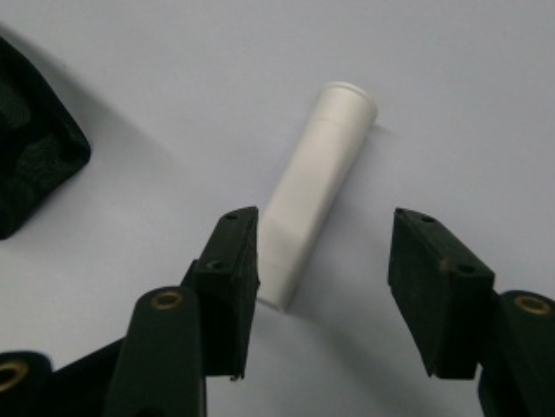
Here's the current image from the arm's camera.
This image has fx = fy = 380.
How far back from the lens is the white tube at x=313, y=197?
134 mm
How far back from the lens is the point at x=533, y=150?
158 mm
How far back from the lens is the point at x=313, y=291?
141 mm
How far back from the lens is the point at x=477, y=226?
146 mm
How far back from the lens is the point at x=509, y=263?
139 mm
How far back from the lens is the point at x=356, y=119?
145 mm
